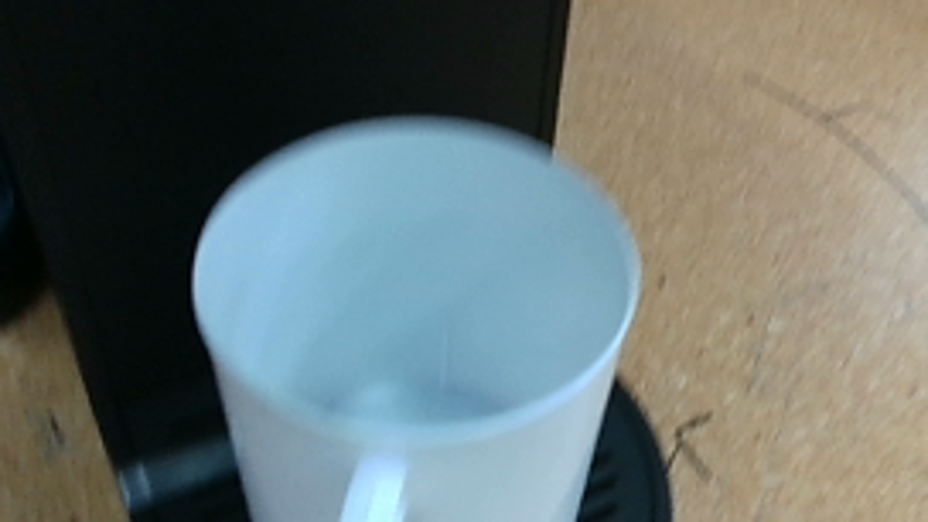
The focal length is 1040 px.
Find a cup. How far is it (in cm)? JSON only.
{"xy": [414, 284], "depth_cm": 22.3}
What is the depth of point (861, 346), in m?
0.33
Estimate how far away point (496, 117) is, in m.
0.25
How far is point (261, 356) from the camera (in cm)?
20.6
